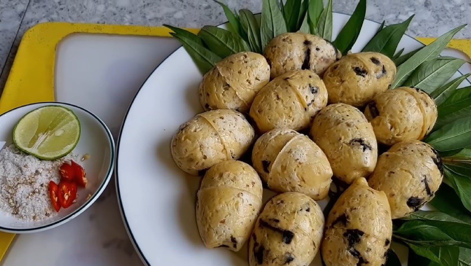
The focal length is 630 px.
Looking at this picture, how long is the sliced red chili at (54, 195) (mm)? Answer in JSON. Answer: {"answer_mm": 19}
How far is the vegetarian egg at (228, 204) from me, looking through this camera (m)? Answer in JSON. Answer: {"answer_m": 0.35}
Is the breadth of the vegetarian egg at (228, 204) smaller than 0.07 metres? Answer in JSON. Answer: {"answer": true}
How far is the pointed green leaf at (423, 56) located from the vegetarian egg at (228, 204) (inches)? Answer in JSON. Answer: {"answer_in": 7}
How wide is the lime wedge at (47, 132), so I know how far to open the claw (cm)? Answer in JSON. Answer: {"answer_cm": 4}
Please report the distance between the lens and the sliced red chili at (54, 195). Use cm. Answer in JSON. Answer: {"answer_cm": 38}
